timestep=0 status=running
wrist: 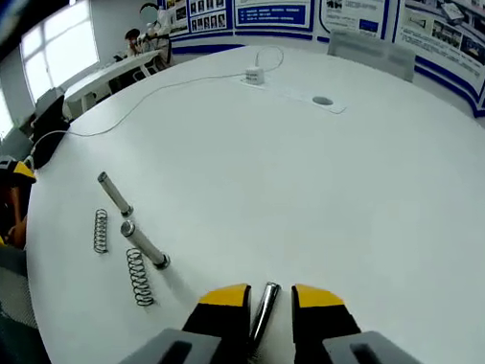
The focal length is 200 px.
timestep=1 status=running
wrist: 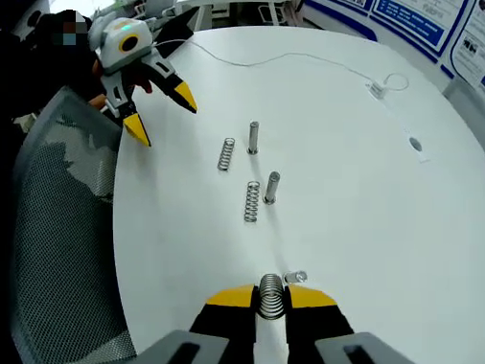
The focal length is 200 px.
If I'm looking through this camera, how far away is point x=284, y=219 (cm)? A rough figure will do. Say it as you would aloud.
Twenty-five centimetres.
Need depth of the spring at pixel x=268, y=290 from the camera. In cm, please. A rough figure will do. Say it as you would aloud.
Eleven centimetres.
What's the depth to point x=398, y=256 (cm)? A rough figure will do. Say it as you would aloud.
Twenty-one centimetres.
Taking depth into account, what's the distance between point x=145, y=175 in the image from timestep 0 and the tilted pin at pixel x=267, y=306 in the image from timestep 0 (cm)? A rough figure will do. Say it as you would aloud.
Twenty-one centimetres.
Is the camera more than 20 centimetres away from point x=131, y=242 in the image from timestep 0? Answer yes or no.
No.
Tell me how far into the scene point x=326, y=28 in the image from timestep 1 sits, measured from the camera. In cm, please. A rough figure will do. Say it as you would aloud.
Two hundred fifty-three centimetres.
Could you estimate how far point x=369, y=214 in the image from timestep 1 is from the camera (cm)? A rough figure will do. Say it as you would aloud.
Twenty-five centimetres.
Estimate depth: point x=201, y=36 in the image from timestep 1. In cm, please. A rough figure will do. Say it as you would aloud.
Fifty-eight centimetres.
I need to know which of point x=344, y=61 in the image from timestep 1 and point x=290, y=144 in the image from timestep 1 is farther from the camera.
Point x=344, y=61 in the image from timestep 1.
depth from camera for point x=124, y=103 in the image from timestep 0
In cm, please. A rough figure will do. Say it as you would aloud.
Forty-eight centimetres.
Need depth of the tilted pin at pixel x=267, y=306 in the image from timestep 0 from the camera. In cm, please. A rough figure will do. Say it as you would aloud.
Twelve centimetres.
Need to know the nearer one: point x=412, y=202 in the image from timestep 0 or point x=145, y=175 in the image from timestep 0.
Point x=412, y=202 in the image from timestep 0.
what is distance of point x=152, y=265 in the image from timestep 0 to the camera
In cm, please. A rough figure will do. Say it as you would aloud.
Sixteen centimetres.
